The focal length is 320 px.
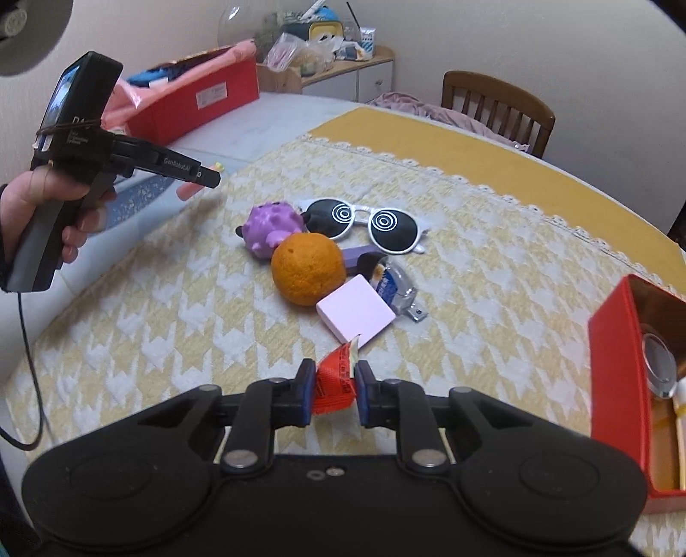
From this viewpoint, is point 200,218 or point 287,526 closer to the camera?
point 287,526

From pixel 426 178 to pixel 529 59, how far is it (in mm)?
912

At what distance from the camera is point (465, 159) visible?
1.346 ft

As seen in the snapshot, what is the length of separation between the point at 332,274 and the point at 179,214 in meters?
0.229

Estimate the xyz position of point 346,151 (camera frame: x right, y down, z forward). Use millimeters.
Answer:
(14, -198, 419)

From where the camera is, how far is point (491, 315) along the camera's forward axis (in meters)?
0.239

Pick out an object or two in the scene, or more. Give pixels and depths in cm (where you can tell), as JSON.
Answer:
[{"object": "purple spiky toy", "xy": [270, 227], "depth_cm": 25.0}, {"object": "tube", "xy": [188, 192], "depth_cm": 28.7}, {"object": "red snack packet", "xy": [335, 381], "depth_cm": 13.4}, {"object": "pale pink block", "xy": [356, 311], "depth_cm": 22.4}, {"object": "open red box", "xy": [609, 364]}]

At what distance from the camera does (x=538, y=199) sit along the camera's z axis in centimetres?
35.2

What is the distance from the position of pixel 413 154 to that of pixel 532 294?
0.265 meters

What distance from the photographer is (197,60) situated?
45.6 centimetres

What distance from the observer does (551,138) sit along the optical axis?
86.4 centimetres

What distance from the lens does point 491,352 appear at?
8.58 inches

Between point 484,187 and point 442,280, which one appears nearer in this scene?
point 442,280

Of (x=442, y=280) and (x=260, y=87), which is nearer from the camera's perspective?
(x=442, y=280)

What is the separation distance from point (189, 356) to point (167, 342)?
0.085 ft

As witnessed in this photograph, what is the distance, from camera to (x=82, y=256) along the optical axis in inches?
11.97

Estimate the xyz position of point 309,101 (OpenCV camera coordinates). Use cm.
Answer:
(-5.7, -40.8, 59.3)

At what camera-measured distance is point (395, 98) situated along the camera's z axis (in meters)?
0.902
